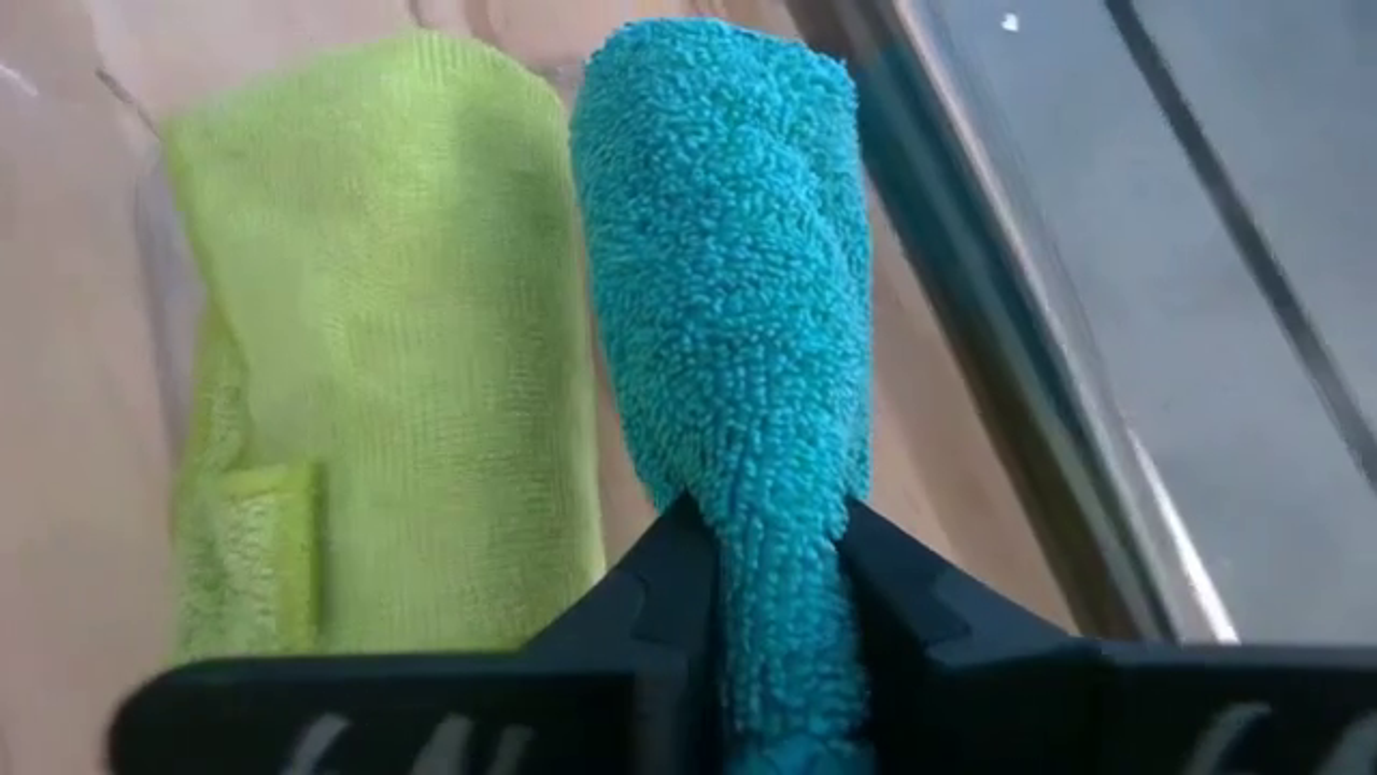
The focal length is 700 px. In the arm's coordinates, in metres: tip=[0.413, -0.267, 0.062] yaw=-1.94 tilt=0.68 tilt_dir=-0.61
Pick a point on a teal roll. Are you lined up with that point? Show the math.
Teal roll: at (732, 323)
Where the gripper would land if lowered straight down: (759, 508)
Error right in the image ≈ -0.011 m
Error up in the image ≈ 0.019 m
Image right, in the arm's axes = (cos(yaw), sin(yaw)) = (cos(-1.94), sin(-1.94)) = (-0.361, -0.933)
Image up, in the arm's axes = (-sin(yaw), cos(yaw)) = (0.933, -0.361)
Move = error right × image right + error up × image up = -0.011 × (-0.361, -0.933) + 0.019 × (0.933, -0.361) = (0.022, 0.003) m
Target = tip + move = (0.413, -0.267) + (0.022, 0.003) = (0.435, -0.264) m
Length of the move = √(0.022² + 0.003²) = 0.022 m
Lined up (within 0.02 m)? 0.022 ≥ 0.02, so no
